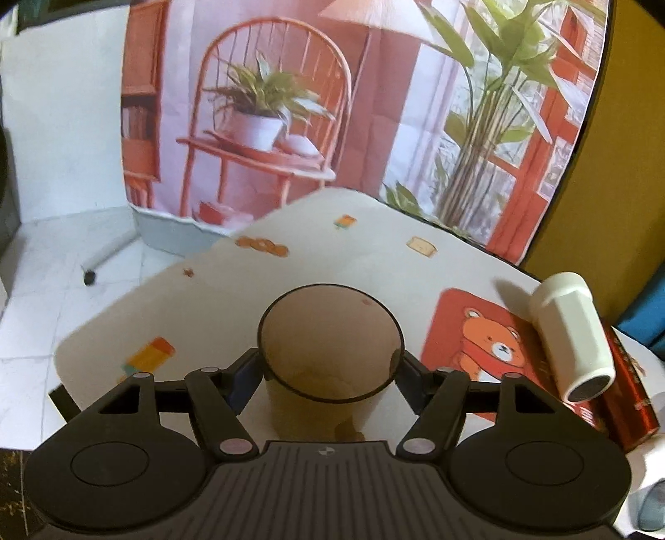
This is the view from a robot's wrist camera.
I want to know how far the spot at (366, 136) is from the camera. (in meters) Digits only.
0.627
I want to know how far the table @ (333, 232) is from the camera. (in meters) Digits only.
0.413
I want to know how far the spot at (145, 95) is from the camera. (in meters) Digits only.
0.669
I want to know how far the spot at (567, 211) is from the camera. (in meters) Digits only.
0.525
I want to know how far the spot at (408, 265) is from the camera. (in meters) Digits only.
0.389
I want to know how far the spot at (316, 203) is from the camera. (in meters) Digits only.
0.474
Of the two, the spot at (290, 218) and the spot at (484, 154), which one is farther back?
spot at (484, 154)
